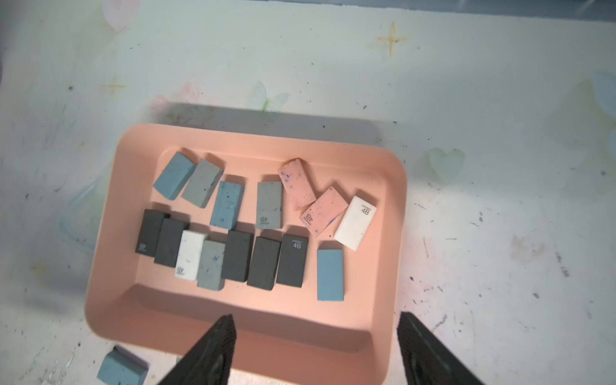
What is the distance between the camera and the blue eraser at [330, 274] in centimeters? Round it.
=> ~21 centimetres
For my depth test, please say which of the surface at [326, 372] and the surface at [155, 120] is the farther object.
=> the surface at [155, 120]
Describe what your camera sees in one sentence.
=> A pink tray holding small blue, grey, black, white and pink blocks sits on a pale surface with faint pastel decorations, with one more blue block outside the tray and two dark gripper fingers at the bottom edge.
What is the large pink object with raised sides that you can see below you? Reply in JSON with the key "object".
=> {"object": "tray"}
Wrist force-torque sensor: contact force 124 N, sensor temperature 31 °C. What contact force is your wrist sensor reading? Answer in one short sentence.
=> The contact force is 124 N.
Does the camera see the surface at [435, 363] at a greater distance than the surface at [553, 231]? Answer yes or no.
=> no
Determine whether the surface at [78, 211] is positioned farther from the camera than the surface at [409, 270]. Answer yes or no.
=> yes
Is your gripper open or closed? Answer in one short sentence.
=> My gripper is open.
